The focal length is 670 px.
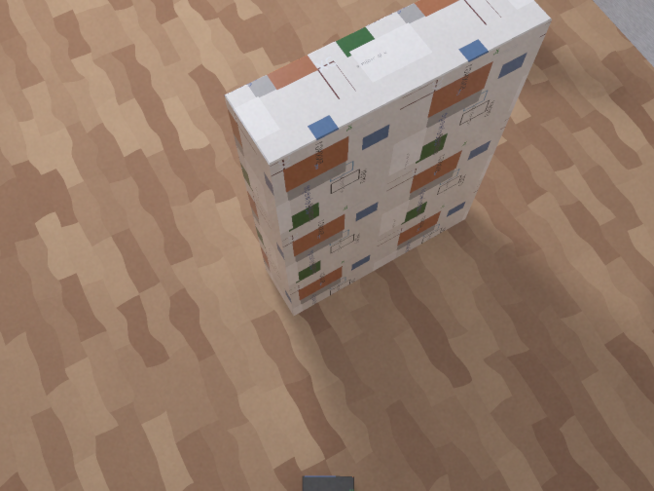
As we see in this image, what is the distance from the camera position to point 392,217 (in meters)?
0.580

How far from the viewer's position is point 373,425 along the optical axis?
62.2cm

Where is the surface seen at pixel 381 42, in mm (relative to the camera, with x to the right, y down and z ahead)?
(35, -128, 424)

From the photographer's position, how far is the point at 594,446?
614 mm

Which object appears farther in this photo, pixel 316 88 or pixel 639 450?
pixel 639 450

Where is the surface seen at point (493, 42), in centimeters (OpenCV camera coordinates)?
(10.5, -12.7, 42.4)

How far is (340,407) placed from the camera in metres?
0.628

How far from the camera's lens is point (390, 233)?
0.611 m

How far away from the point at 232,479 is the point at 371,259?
0.239 m

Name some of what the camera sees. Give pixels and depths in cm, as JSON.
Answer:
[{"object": "box", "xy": [379, 137], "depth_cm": 43.8}]

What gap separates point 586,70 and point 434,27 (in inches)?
16.65

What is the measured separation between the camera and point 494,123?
0.526 meters

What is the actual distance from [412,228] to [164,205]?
0.873ft

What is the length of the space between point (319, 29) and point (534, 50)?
399mm

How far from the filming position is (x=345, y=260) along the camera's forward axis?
1.993ft

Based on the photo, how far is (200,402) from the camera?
0.630 m
